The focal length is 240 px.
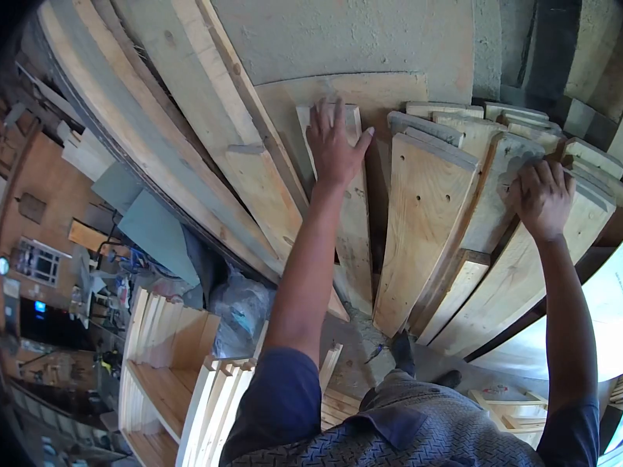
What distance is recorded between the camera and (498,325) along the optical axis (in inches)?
21.75

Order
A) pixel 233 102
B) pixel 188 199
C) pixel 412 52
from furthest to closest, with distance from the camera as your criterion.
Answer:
pixel 188 199
pixel 233 102
pixel 412 52

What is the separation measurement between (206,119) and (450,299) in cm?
81.3

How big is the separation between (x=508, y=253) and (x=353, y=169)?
0.359 meters

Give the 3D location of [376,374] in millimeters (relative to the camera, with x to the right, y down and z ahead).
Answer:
(348, 780, 1144)

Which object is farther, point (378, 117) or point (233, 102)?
point (378, 117)

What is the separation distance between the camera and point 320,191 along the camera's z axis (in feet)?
1.237

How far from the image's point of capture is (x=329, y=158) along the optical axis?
1.236ft

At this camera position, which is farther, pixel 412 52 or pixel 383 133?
pixel 383 133

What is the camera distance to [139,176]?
0.700m

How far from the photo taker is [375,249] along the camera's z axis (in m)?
0.824

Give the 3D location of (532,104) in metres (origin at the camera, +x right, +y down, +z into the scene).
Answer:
(0.523, -0.323, 0.335)

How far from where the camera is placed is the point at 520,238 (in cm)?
32.9

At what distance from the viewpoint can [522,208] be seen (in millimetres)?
262

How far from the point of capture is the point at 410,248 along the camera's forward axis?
1.716 feet

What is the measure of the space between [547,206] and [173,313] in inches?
37.76

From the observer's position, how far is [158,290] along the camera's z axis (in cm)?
222.2

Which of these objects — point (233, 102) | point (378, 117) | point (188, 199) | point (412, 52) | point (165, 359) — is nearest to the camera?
point (412, 52)

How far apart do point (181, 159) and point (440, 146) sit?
0.588m

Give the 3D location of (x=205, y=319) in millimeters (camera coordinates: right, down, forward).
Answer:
(-402, 315, 803)

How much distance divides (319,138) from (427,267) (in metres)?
0.375

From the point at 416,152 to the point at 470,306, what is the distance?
0.534 m

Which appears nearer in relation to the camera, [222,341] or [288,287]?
[288,287]
